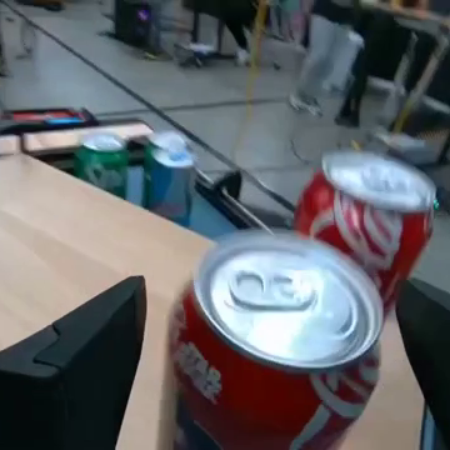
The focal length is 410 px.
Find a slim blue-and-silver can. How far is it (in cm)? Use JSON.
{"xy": [168, 155], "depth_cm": 49.3}
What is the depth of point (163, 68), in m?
4.346
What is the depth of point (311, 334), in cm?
10.4
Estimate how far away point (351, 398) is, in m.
0.103
